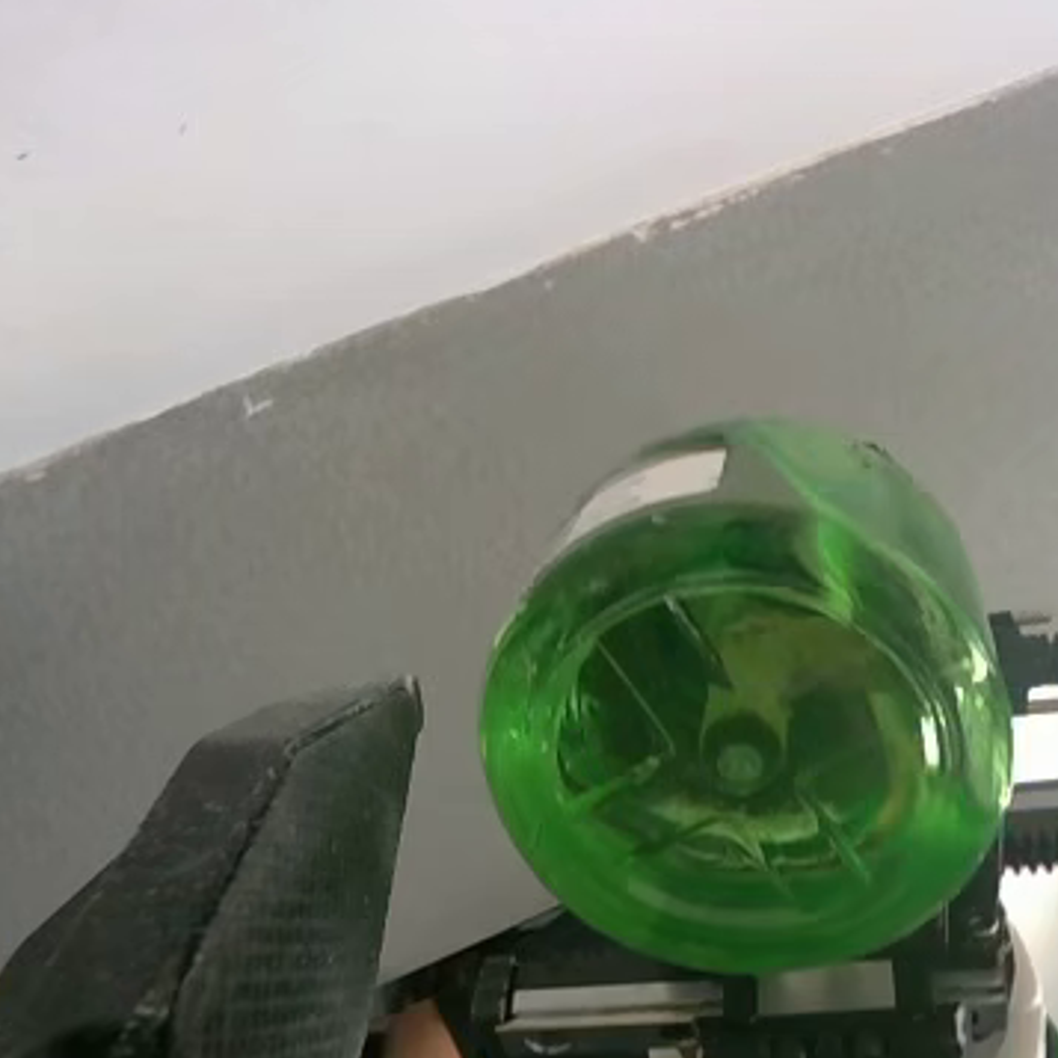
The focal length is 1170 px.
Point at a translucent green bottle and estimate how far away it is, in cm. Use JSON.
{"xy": [745, 721], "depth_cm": 10.3}
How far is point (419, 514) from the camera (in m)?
0.658
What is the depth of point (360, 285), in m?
0.570
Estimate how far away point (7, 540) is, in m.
0.632
